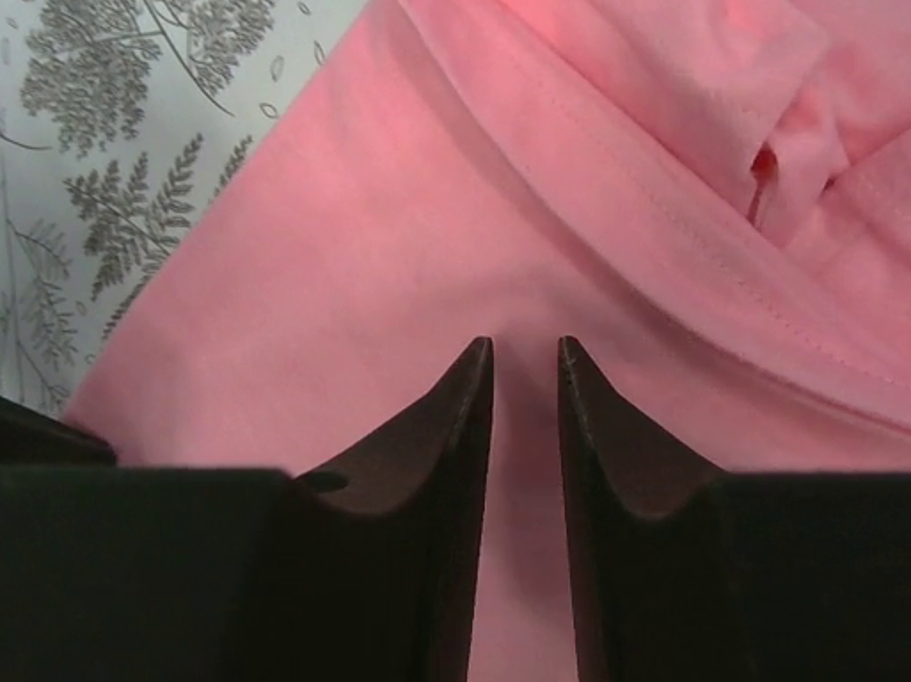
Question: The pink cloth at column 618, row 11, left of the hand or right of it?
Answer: Right

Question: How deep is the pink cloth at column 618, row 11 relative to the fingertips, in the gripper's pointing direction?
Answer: Approximately 0.05 m

